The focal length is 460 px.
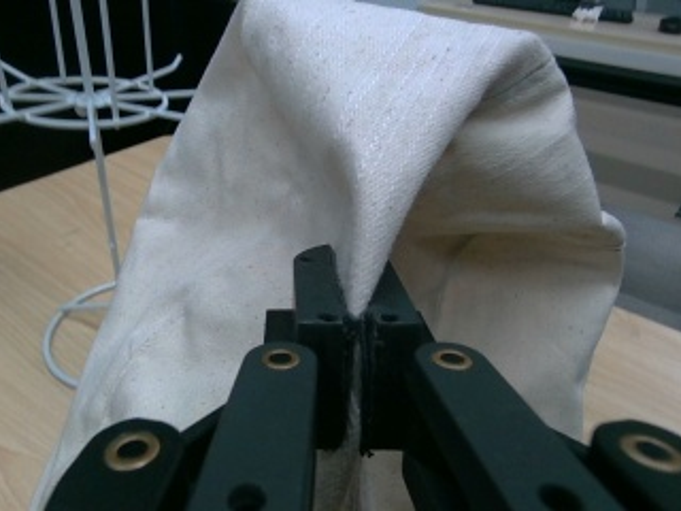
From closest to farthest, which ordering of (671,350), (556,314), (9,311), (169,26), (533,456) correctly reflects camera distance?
(533,456)
(556,314)
(9,311)
(671,350)
(169,26)

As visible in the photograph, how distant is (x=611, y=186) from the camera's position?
52.56 inches

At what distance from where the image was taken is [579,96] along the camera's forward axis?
1289 mm

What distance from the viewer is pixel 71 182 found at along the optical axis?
58.8cm

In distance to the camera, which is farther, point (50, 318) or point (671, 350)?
point (671, 350)

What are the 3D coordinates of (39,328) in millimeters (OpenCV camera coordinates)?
(-264, 65, 379)

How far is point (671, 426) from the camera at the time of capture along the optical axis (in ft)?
1.281

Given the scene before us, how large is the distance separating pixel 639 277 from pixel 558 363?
1.318 meters

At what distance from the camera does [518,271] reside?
16.1cm

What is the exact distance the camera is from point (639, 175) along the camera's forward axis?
128.9 cm

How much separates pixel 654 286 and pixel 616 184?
0.944 ft

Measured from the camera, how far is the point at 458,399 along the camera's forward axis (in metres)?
0.064

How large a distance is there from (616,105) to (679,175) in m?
0.235

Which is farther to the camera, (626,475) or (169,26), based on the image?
(169,26)

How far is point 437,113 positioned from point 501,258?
0.257 ft

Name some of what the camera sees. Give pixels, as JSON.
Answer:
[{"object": "cap", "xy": [358, 192]}]

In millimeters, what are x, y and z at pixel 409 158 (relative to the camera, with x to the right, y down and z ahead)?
(14, -20, 96)

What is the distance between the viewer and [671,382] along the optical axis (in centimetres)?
43.2
